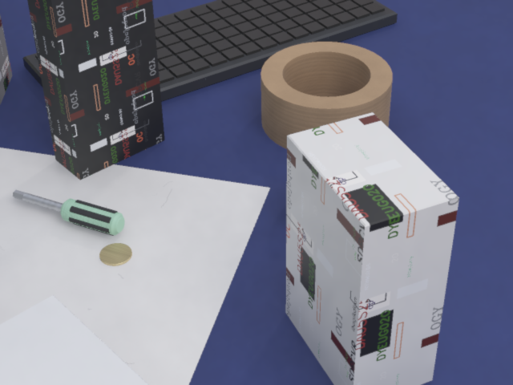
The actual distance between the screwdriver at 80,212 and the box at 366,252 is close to 28.5 centimeters.
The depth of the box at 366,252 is 50.6 centimeters.
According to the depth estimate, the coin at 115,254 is 70.0 centimeters from the camera.
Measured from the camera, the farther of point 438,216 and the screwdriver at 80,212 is the screwdriver at 80,212.
